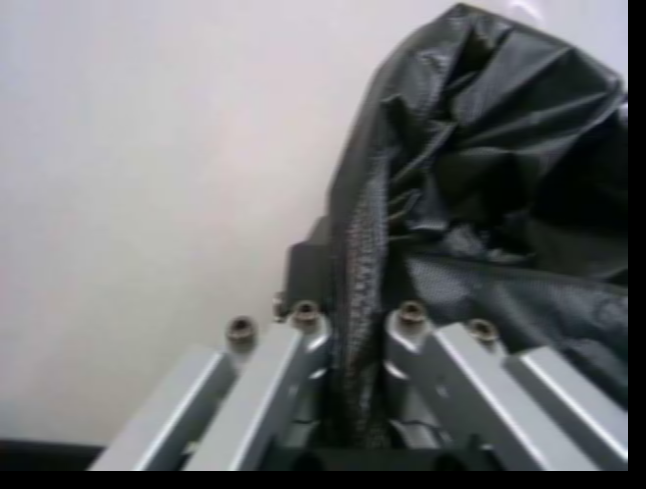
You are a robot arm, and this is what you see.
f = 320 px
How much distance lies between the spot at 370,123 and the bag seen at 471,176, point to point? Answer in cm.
around 7.0 centimeters
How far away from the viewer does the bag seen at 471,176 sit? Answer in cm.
around 15.6 centimeters
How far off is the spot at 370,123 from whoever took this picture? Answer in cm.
around 11.7 centimeters
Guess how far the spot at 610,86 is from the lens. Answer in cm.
around 15.2 centimeters
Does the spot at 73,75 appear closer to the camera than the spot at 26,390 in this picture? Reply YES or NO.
YES
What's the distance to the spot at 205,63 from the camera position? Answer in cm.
around 33.8 centimeters
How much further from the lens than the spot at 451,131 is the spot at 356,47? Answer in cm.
around 21.9 centimeters
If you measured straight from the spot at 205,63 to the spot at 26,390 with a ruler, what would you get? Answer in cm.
around 40.1 centimeters
